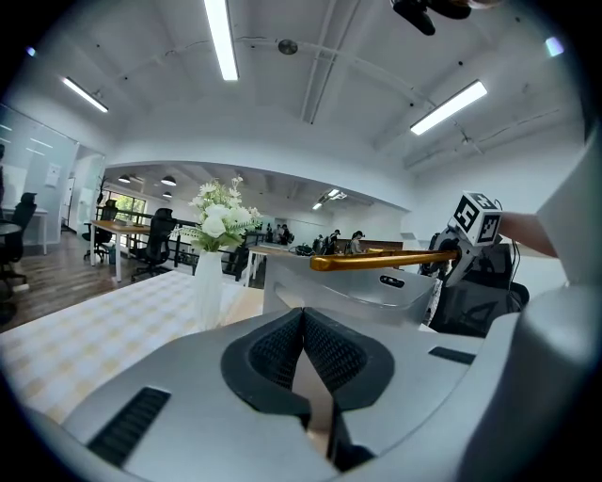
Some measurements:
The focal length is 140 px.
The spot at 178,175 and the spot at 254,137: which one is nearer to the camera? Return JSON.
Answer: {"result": "spot at 254,137"}
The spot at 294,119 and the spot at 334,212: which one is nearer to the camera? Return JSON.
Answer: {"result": "spot at 294,119"}
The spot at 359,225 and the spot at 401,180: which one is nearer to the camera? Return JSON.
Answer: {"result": "spot at 401,180"}
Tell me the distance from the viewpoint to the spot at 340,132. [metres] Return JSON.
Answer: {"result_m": 2.64}
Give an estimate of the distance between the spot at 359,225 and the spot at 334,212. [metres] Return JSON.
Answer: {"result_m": 1.02}
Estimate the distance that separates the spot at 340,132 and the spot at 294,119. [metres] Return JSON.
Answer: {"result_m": 1.04}
